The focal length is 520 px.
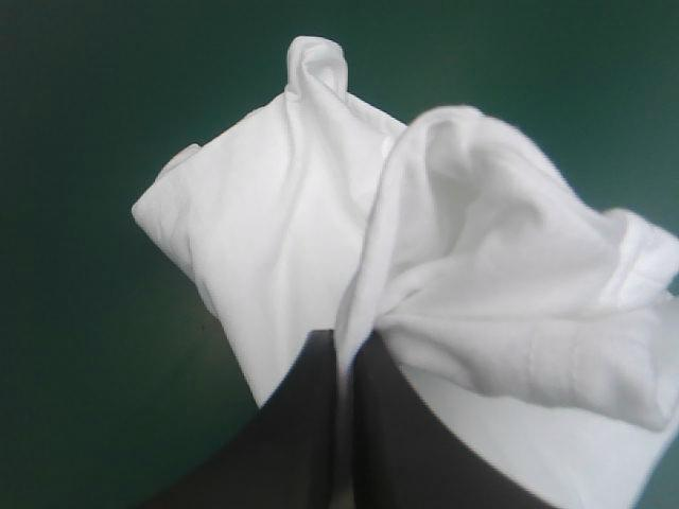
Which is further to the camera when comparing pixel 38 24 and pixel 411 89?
pixel 38 24

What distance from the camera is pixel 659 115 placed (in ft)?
0.90

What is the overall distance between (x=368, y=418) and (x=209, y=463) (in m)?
0.03

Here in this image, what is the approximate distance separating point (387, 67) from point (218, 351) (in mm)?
202

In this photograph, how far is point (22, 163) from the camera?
15.14 inches

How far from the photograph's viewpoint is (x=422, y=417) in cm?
8.3

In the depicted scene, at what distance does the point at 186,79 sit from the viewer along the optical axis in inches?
14.74

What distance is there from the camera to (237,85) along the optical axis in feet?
1.19

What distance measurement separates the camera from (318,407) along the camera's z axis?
0.280 ft

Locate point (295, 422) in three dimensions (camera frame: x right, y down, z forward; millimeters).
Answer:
(-7, 30, 80)

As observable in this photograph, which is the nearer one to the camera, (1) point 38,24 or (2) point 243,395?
(2) point 243,395

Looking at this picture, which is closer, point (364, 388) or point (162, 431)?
point (364, 388)

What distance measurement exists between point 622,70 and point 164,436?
31.5 centimetres

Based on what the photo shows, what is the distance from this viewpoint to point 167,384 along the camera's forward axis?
292 millimetres

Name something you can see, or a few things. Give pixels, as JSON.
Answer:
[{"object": "T-shirt", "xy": [265, 223]}]

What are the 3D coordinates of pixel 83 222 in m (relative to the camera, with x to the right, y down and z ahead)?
(-0.170, -0.005, 0.352)

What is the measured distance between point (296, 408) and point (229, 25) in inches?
14.02

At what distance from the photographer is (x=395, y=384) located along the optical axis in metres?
0.09
